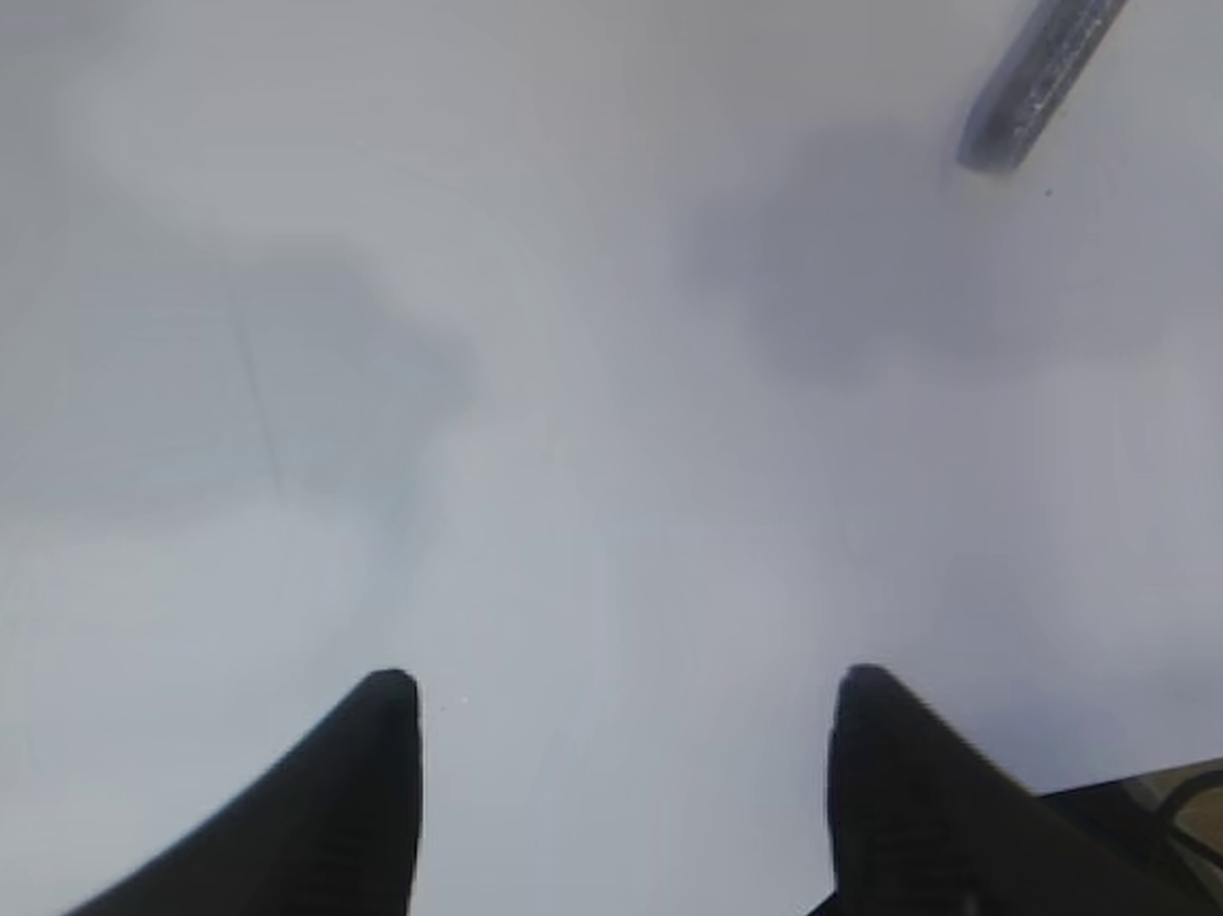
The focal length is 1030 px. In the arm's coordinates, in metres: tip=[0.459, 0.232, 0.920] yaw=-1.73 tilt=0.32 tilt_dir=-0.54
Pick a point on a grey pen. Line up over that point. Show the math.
Grey pen: pixel (1038, 81)
Going straight down, the gripper lands at: (544, 545)
Error right in the image ≈ 0.129 m
Error up in the image ≈ 0.124 m
Image right, in the arm's axes = (cos(yaw), sin(yaw)) = (cos(-1.73), sin(-1.73)) = (-0.159, -0.987)
Image up, in the arm's axes = (-sin(yaw), cos(yaw)) = (0.987, -0.159)
Move = error right × image right + error up × image up = 0.129 × (-0.159, -0.987) + 0.124 × (0.987, -0.159) = (0.102, -0.147) m
New position = tip + move = (0.459, 0.232) + (0.102, -0.147) = (0.561, 0.085) m
Length of the move = √(0.102² + (-0.147)²) = 0.179 m
Lined up before moving (within 0.02 m)? 0.179 ≥ 0.02, so no
